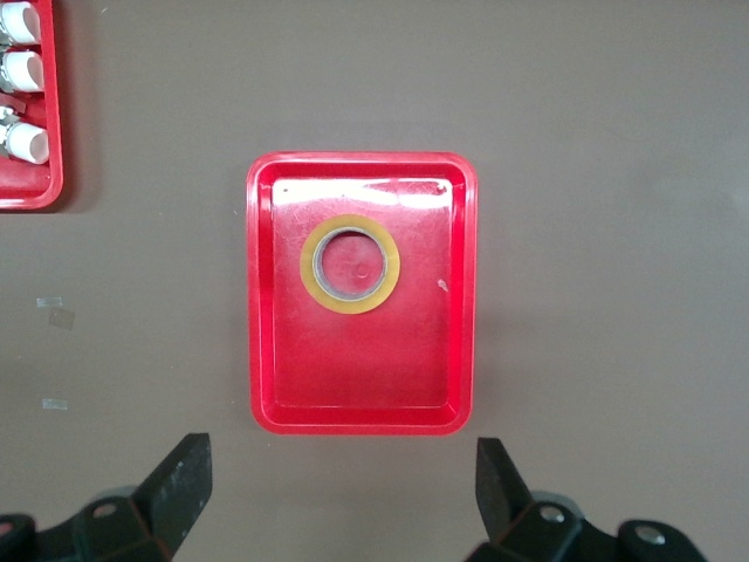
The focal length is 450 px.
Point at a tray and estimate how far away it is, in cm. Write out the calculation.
Pixel: (363, 237)
Endpoints: (362, 153), (362, 433)
Apparent size = 433 - 153 = 280 px
Real size ≈ 32.9 cm
Depth = focal length × real size / apparent size = 450 × 32.9 / 280 = 52.9 cm
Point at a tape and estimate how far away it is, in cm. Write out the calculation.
Pixel: (344, 303)
Endpoints: (300, 264), (399, 264)
Apparent size = 399 - 300 = 99 px
Real size ≈ 11.2 cm
Depth = focal length × real size / apparent size = 450 × 11.2 / 99 = 50.9 cm
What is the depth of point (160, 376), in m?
0.570
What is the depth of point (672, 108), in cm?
53.6
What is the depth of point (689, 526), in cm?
58.3
